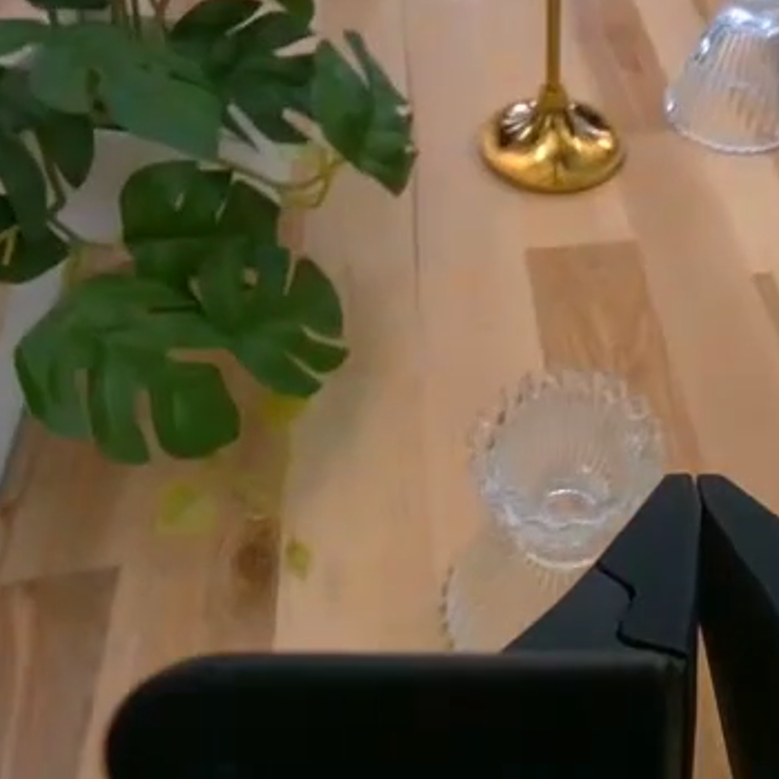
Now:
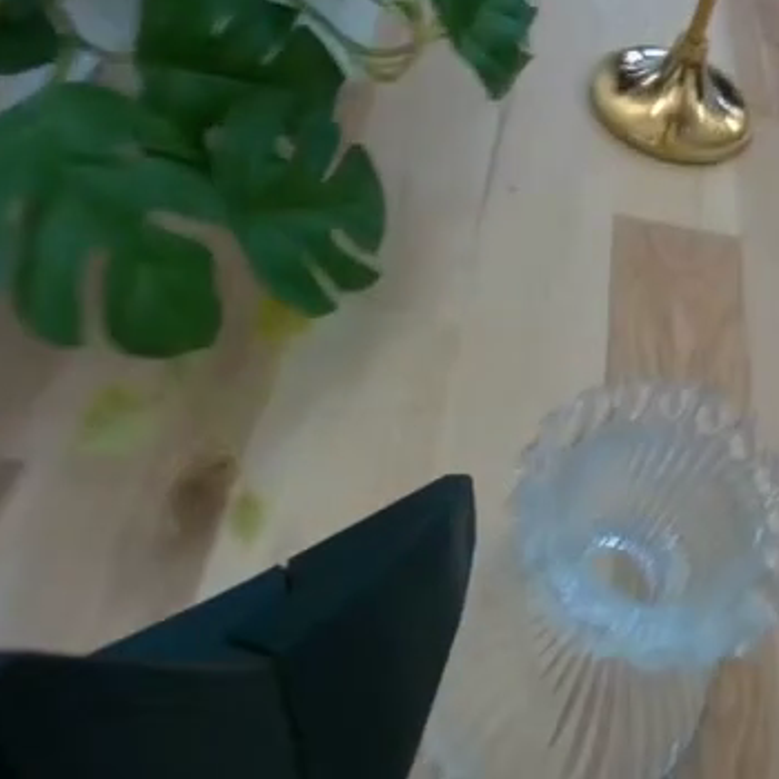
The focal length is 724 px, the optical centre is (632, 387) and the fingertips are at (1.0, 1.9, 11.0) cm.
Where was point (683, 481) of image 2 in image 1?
[585, 428]
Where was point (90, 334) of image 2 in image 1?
[153, 452]
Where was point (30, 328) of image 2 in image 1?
[109, 458]
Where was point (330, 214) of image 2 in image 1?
[297, 316]
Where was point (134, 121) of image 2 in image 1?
[137, 290]
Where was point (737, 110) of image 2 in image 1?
[607, 132]
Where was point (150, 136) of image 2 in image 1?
[152, 298]
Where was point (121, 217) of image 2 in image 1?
[150, 361]
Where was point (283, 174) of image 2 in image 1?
[254, 297]
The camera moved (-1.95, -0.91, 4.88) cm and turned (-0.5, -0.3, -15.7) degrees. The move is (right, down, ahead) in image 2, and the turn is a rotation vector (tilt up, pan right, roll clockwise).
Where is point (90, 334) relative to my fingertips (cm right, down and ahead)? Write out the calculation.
In image 1: (153, 452)
Lens distortion: small
With the camera's turn undone = (153, 452) rotated by (0.5, 0.3, 15.7) degrees = (160, 314)
Parallax in x = 160 − 90 = 70 px
Pixels from centre = 160 − 632 = -472 px
Depth = (focal length × move right − pixels from centre × move ahead) / parallax = (724 × (-1.95) − (-472) × 4.88) / 70 = (-1411.8 − (-2303.36)) / 70 = 891.56 / 70 = 12.7 cm
Right of the camera ≈ -9.7 cm
Down from the camera ≈ -0.9 cm
From the fingertips = (right, down, depth) − fingertips = (-9.7, -0.9, 12.7) − (1.0, 1.9, 11.0) = (-10.7, -2.8, 1.7) cm
Between the fingers? no
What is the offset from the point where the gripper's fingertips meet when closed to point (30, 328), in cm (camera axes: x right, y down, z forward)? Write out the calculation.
In image 1: (109, 458)
Lens distortion: small
With the camera's turn undone = (109, 458) rotated by (0.5, 0.3, 15.7) degrees = (116, 308)
Parallax in x = 116 − 30 = 86 px
Pixels from centre = 116 − 632 = -516 px
Depth = (focal length × move right − pixels from centre × move ahead) / parallax = (724 × (-1.95) − (-516) × 4.88) / 86 = (-1411.8 − (-2518.08)) / 86 = 1106.28 / 86 = 12.9 cm
Right of the camera ≈ -10.9 cm
Down from the camera ≈ -1.1 cm
From the fingertips = (right, down, depth) − fingertips = (-10.9, -1.1, 12.9) − (1.0, 1.9, 11.0) = (-11.9, -3.0, 1.9) cm
Between the fingers? no
